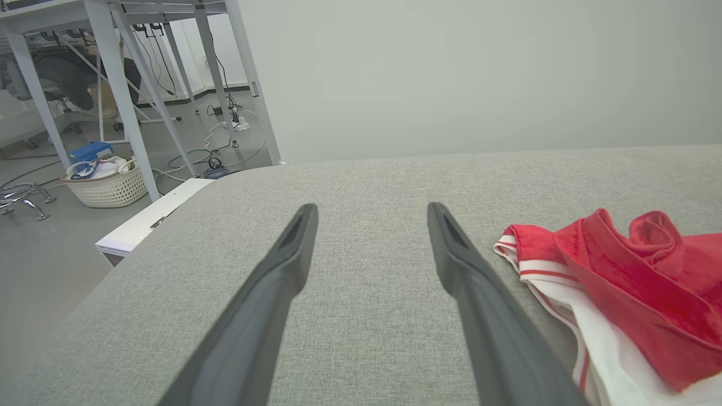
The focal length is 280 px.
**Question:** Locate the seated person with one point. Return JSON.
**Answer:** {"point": null}

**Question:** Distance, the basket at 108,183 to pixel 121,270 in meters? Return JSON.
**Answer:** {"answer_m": 1.183}

